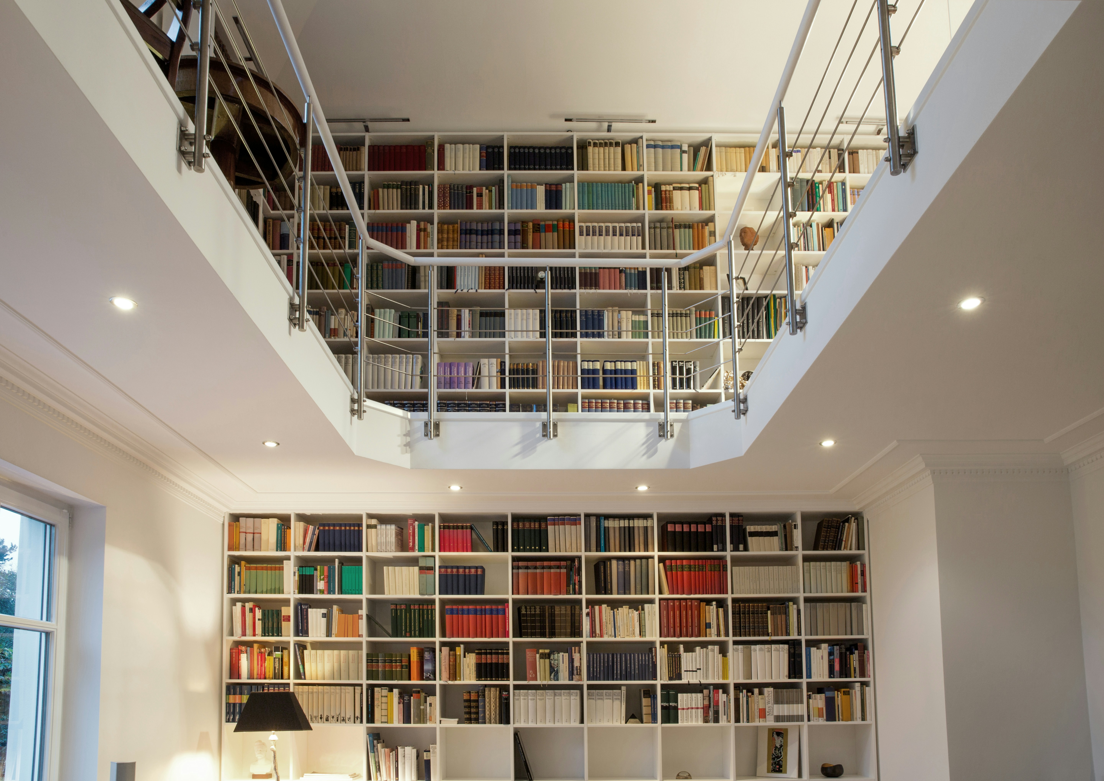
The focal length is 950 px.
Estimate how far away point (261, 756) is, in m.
5.629
